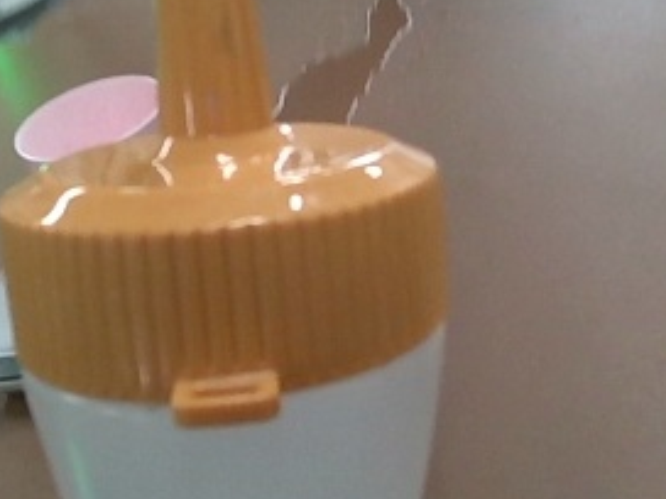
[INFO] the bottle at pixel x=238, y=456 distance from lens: 93 mm
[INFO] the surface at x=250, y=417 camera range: 90 mm
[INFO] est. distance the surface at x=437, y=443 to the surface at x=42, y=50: 654 mm
